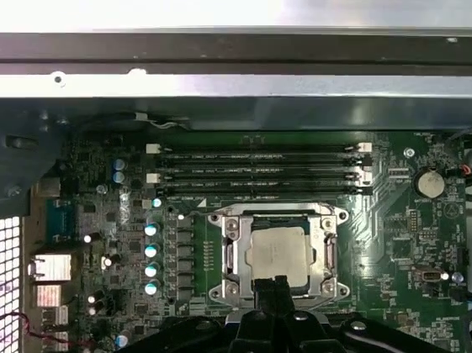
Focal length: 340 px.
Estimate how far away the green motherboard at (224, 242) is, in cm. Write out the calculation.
Physical span ≈ 28.1 cm
Edge pixels: (86, 245), (465, 239)
Apparent span = √((465 − 86)² + (245 − 239)²) = 379 px
Depth = focal length × physical span ÷ apparent span = 340 × 28.1 ÷ 379 = 25.2 cm
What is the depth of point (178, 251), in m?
0.23
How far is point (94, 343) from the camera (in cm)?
23.4
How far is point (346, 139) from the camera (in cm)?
24.5
